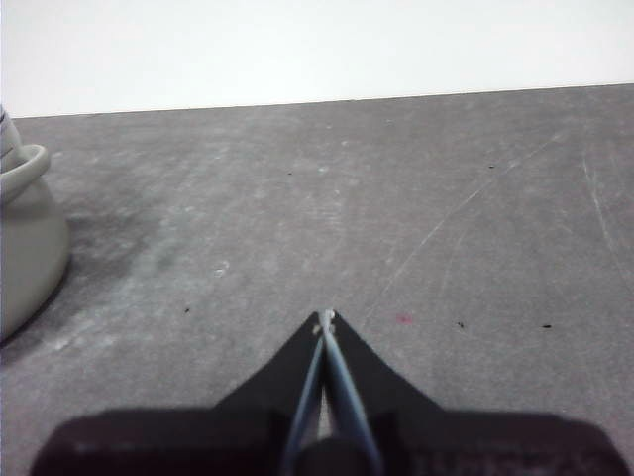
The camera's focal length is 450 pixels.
| the pot at (25, 247)/point (215, 220) farther from lens | point (215, 220) |
| lens-to-point (530, 301) distance | 30 cm |
| point (429, 302) vs point (403, 125) farther | point (403, 125) |
| point (113, 118) depth estimate | 79 cm |
| point (401, 332) camera range | 29 cm |
| distance camera to point (174, 337) | 31 cm |
